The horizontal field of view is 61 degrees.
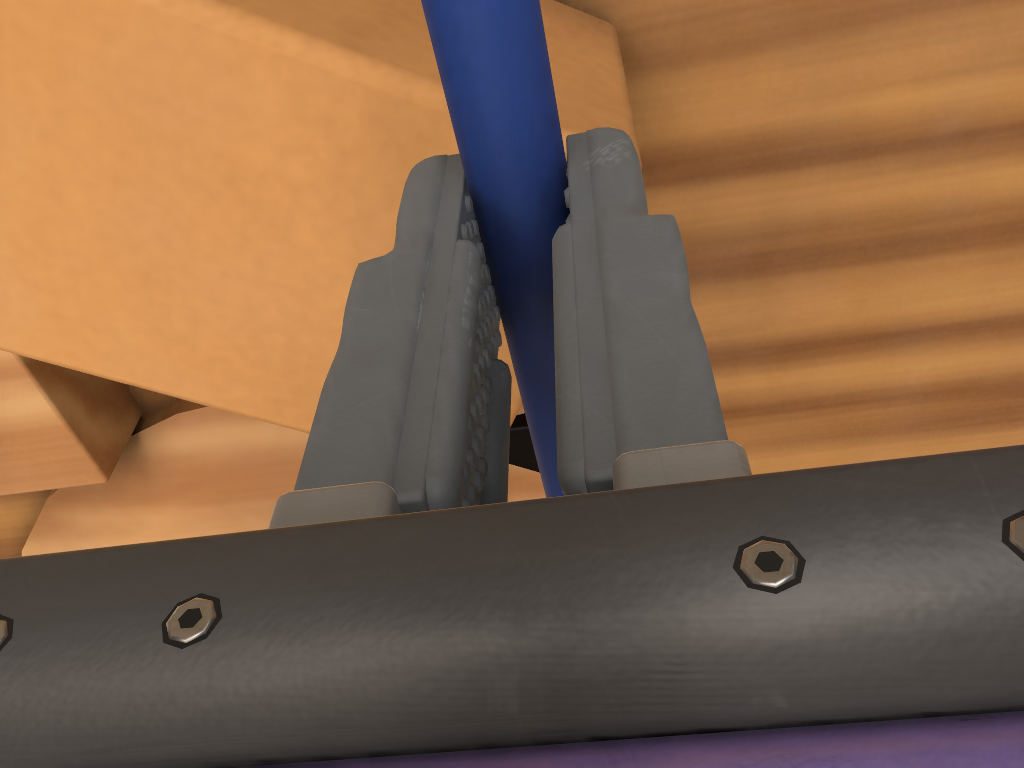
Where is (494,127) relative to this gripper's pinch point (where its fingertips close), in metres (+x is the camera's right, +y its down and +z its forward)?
(-0.006, -0.007, -0.028)

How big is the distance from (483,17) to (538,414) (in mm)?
72

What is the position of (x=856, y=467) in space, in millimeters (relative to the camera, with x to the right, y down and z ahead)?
(26, 6, 66)

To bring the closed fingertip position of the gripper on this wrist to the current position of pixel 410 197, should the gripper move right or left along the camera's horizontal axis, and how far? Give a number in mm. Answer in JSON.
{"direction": "left", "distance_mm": 19}

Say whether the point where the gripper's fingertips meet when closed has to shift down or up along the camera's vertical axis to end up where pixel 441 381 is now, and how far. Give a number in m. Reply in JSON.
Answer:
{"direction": "down", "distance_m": 0.029}

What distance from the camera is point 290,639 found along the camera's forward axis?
0.064m

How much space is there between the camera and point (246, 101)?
0.650ft

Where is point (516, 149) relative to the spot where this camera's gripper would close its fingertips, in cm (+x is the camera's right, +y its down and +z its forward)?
(-0.3, -0.5, -2.5)

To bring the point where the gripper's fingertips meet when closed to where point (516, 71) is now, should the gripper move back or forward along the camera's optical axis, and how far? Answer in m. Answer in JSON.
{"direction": "back", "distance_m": 0.032}

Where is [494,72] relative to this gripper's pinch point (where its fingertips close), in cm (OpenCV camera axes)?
(-0.6, -1.3, -3.3)

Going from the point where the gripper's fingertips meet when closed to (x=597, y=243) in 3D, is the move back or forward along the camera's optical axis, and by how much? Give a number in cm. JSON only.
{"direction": "back", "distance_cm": 3.8}

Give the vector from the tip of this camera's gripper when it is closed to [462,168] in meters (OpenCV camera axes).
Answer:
(-0.011, -0.005, -0.013)

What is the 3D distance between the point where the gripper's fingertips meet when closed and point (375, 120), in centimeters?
6.8

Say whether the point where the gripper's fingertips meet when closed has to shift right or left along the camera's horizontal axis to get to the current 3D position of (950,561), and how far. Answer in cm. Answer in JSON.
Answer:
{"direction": "right", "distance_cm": 2.6}

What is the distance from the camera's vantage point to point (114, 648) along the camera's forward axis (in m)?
0.067

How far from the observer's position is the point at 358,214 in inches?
8.53

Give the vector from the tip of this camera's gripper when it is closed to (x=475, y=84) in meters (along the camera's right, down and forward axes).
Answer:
(-0.008, -0.012, -0.031)

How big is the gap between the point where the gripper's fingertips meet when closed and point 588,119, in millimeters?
75
